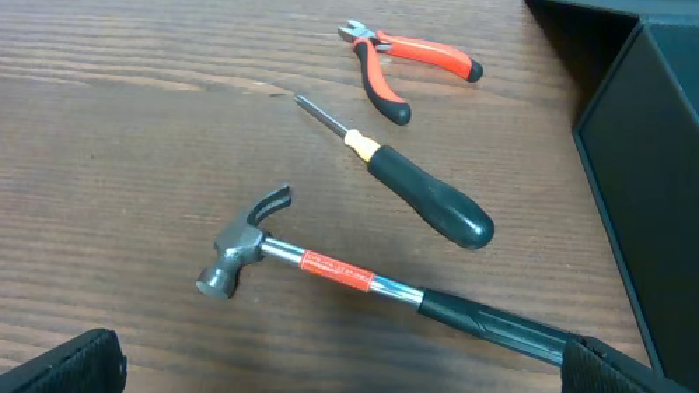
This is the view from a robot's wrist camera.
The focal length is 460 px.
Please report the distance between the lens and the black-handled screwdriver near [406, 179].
24.4 centimeters
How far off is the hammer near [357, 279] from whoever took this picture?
21.1 centimeters
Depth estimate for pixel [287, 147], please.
27.1 centimeters
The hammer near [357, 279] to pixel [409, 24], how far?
22.6 centimeters
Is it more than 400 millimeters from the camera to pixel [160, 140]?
no
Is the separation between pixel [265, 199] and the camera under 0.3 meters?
yes
